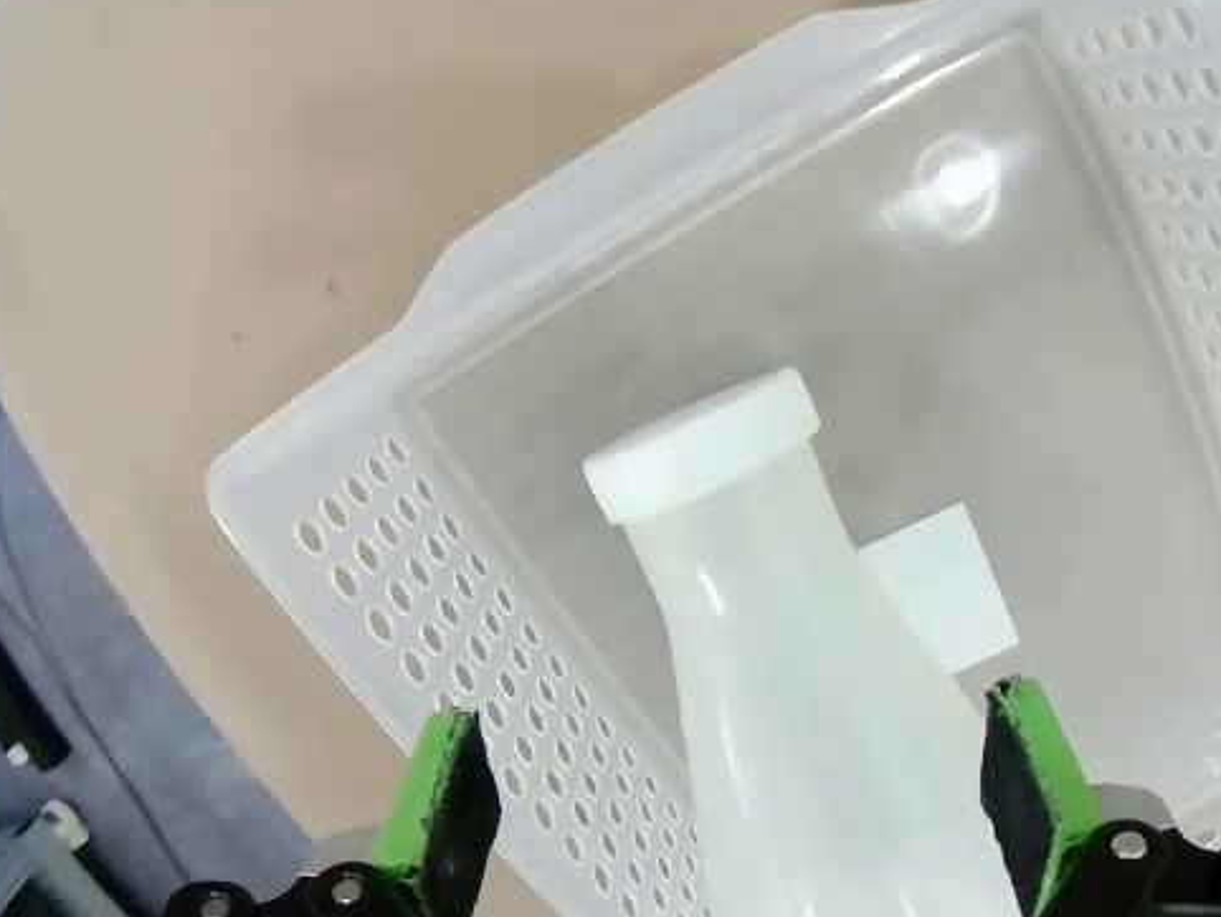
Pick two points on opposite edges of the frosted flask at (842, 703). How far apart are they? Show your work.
True size: about 6.2 cm
Opposite edges: (686, 746), (945, 675)
Size in pixels = sqrt((945 - 686)^2 + (746 - 675)^2) = 269 px
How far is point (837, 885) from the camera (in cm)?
18.4
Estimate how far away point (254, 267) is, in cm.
21.5
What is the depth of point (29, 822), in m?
1.431
